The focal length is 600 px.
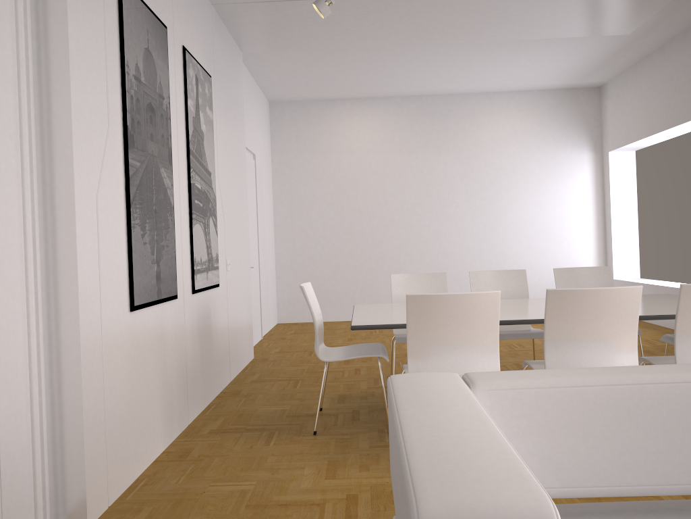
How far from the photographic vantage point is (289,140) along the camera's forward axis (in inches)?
373

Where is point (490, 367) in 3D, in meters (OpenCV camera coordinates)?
(0.74, 0.62, 3.06)

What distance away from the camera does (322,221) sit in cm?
945

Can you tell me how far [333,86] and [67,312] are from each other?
22.0 ft

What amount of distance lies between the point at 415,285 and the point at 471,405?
152 inches

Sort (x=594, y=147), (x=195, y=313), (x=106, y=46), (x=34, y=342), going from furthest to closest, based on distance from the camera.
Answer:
(x=594, y=147) → (x=195, y=313) → (x=106, y=46) → (x=34, y=342)

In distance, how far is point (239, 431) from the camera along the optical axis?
390 cm

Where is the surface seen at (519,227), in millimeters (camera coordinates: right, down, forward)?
(2730, -306, 9363)

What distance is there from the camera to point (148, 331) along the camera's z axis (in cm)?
339

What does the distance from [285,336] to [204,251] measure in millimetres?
3684

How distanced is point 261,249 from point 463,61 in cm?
366

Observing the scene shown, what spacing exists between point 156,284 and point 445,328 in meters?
1.70

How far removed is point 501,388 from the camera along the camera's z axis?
1372mm

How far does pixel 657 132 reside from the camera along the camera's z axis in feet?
24.9

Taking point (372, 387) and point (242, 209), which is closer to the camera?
point (372, 387)

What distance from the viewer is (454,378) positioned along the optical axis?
1.44 metres

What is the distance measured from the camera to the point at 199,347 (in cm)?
442

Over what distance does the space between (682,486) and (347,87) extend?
8.02 meters

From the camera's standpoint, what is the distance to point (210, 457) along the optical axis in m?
3.43

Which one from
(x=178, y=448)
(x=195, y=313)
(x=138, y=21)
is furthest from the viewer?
(x=195, y=313)

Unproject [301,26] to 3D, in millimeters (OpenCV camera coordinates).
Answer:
(-422, -2137, 5795)

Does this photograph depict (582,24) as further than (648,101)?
No
